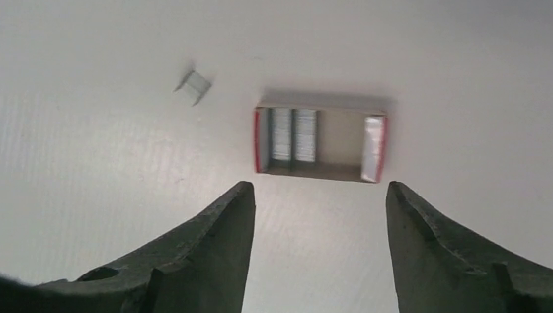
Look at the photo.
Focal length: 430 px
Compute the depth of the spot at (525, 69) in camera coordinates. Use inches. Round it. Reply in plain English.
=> The spot at (525, 69) sits 8 in from the camera.
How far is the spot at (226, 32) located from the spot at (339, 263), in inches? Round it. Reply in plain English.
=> The distance separating the spot at (226, 32) and the spot at (339, 263) is roughly 6 in.
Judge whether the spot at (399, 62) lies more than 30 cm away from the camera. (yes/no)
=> No.
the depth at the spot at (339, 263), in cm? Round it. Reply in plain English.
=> Looking through the camera, the spot at (339, 263) is about 26 cm away.
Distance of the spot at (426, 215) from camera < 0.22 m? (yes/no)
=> Yes.
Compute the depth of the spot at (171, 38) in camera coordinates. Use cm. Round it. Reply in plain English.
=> The distance between the lens and the spot at (171, 38) is 22 cm.
